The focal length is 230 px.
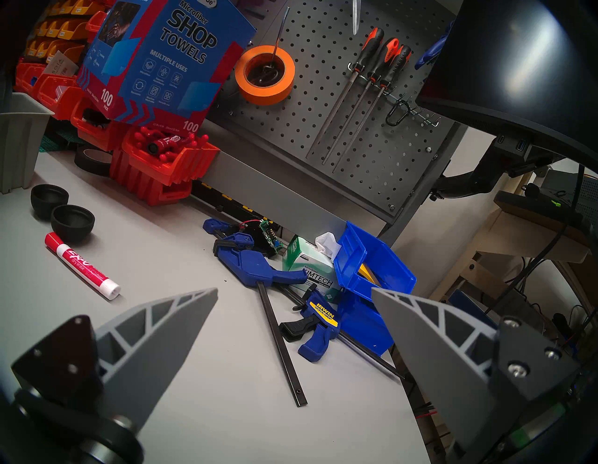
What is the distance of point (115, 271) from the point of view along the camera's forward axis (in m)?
0.255

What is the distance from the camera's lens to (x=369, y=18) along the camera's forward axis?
0.406 meters

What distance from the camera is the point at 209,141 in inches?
21.40

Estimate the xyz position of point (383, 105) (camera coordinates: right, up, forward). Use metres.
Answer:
(0.190, 0.267, 0.459)

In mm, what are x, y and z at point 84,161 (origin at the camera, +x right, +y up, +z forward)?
(-442, 145, 401)

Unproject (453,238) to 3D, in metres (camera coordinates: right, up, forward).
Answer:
(0.487, -0.025, 0.656)

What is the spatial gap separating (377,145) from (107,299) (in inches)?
21.06

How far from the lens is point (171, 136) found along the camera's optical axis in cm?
38.7

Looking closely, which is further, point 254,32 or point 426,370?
point 254,32

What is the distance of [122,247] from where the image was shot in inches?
11.78

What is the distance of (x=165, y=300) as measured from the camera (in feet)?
0.259

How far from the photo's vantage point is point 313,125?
479mm

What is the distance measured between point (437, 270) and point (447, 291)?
72 millimetres

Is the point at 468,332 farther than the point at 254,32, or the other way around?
the point at 254,32

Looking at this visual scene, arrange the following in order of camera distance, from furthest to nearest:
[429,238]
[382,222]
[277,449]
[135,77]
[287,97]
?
[429,238], [382,222], [287,97], [135,77], [277,449]

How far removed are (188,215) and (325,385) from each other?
0.424 metres

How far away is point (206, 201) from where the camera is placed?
2.013ft

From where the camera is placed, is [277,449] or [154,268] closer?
[277,449]

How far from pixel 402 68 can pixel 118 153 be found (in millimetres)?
618

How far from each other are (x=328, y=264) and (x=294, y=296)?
9.9 centimetres

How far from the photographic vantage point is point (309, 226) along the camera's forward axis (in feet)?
1.675

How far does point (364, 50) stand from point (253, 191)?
371mm

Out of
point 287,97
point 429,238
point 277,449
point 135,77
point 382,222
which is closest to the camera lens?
point 277,449
